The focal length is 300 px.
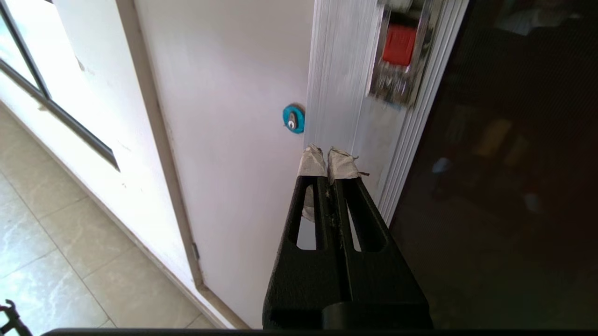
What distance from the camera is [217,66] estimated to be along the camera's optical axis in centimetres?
54.7

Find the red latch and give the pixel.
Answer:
(399,45)

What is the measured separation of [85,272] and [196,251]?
2.927ft

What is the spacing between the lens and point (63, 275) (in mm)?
1561

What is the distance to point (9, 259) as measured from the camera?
1638 mm

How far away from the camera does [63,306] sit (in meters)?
1.440

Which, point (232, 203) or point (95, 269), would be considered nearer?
point (232, 203)

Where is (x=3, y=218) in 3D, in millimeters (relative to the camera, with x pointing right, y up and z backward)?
(-1857, -305, -1849)

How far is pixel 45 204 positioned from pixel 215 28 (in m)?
2.134

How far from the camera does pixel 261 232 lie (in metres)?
0.718

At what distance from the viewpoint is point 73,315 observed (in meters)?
1.410

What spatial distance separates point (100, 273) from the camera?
1.566 metres

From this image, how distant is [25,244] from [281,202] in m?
1.935

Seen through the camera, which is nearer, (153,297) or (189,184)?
(189,184)

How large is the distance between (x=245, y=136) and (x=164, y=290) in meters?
1.271

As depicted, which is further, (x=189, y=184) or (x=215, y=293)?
(x=215, y=293)

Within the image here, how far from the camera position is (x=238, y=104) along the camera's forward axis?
1.826 feet

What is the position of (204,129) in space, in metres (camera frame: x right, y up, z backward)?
(-0.215, 0.090, -0.668)
